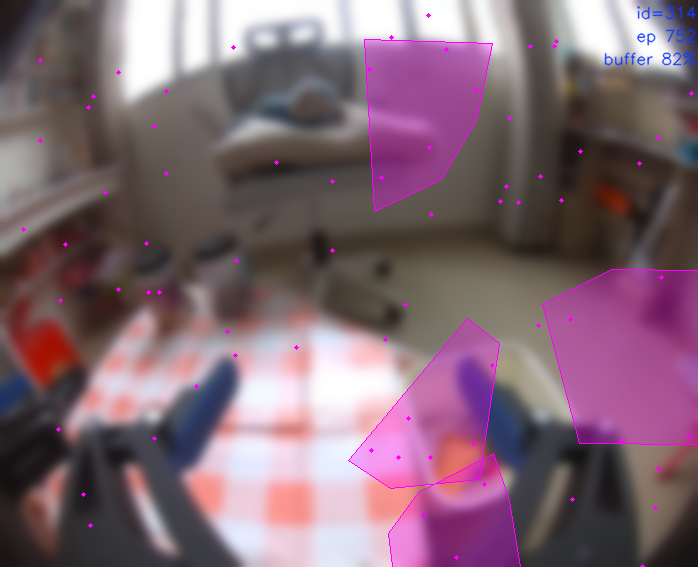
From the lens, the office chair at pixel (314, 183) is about 21 inches away.
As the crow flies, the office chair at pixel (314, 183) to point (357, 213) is 33 inches.
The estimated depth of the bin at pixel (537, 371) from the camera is 13 inches.
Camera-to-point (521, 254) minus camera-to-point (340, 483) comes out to 38 inches.
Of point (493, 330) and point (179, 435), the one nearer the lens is point (179, 435).
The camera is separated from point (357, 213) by 53 inches.
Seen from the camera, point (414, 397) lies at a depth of 15 inches.
